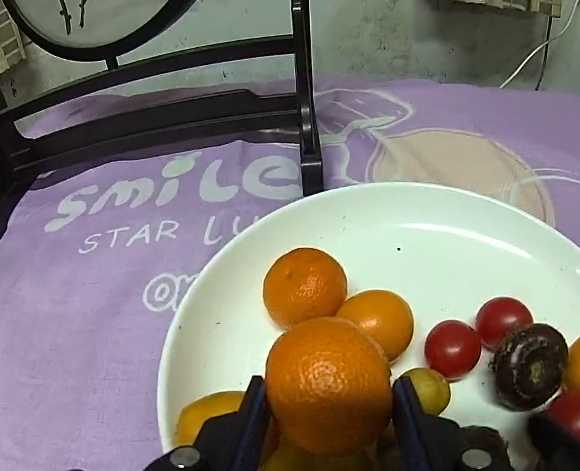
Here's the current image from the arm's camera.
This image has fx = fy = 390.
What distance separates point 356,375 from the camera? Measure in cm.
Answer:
10.2 centimetres
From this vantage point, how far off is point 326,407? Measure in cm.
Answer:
9.7 centimetres
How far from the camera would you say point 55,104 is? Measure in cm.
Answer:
31.1 centimetres
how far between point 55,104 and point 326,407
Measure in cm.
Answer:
36.8 centimetres
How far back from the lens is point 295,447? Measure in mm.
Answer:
123 millimetres
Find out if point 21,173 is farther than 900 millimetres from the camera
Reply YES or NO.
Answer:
NO
